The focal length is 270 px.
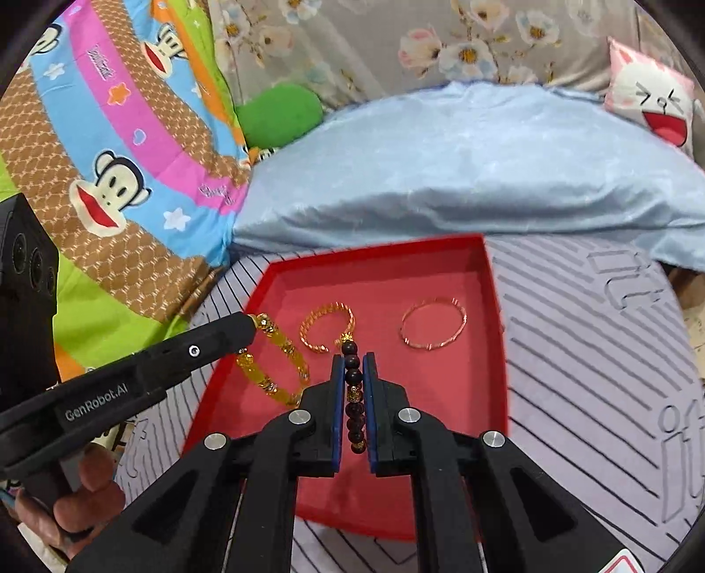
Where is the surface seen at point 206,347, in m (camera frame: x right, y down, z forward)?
(-0.068, 0.023, 0.112)

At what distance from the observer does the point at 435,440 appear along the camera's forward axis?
67 mm

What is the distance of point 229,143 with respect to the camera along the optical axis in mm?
672

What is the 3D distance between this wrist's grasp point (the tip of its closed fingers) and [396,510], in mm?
114

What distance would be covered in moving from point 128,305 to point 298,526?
459 mm

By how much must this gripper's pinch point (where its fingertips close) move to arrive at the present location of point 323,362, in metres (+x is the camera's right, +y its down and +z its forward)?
(-0.030, 0.026, 0.124)

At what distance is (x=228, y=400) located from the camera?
0.235 m

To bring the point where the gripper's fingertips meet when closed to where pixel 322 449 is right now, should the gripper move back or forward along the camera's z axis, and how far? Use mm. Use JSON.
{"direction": "back", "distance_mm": 60}

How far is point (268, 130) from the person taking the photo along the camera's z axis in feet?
2.711

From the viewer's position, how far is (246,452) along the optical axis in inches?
2.67

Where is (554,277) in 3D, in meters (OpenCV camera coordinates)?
(0.200, -0.019, 0.219)

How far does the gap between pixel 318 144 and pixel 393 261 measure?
61.4 centimetres

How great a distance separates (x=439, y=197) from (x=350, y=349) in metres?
0.290

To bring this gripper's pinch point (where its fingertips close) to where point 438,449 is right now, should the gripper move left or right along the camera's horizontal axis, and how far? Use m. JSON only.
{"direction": "right", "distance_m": 0.022}

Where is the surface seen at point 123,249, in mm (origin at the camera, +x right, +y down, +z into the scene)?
(-430, -88, 371)

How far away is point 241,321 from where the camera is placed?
0.440 feet

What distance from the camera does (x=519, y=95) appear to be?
1.907 ft

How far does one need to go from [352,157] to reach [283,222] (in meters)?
0.212

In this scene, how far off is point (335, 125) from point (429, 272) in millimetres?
826

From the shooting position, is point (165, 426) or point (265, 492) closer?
point (265, 492)

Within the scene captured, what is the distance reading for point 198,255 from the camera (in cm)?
44.5

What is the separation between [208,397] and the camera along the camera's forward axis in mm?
212

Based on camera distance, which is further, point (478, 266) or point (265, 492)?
point (478, 266)

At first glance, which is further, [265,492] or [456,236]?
[456,236]

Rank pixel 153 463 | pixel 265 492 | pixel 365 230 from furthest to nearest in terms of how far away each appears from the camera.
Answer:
pixel 365 230
pixel 153 463
pixel 265 492

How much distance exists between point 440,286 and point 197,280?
41.6 cm

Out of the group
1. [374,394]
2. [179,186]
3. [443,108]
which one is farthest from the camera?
[443,108]
